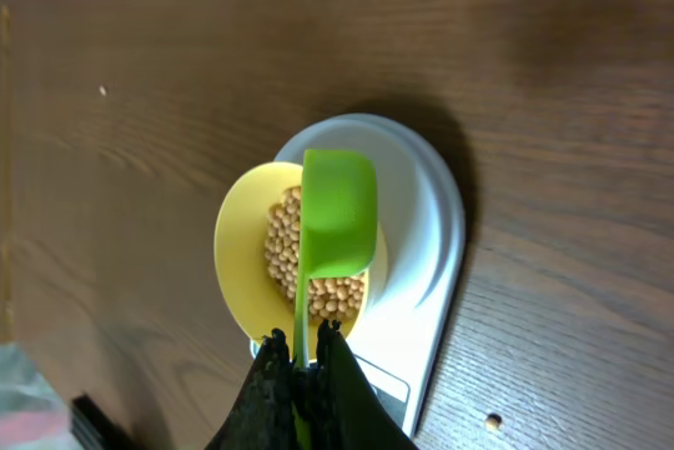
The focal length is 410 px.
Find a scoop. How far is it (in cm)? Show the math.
Position in the image: (338, 175)
Edge pixels: (300, 257), (371, 261)
Apparent span = √((371 - 300)² + (261 - 257)²) = 71 px
Real span ≈ 2.2 cm
Depth = focal length · real span / apparent span = 410 · 2.2 / 71 = 12.7 cm
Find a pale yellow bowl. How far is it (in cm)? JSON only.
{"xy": [252, 295], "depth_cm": 28.3}
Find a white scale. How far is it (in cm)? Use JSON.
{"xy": [393, 339], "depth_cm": 26.4}
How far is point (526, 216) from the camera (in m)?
0.230
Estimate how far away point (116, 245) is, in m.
0.534
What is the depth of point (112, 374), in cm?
57.3
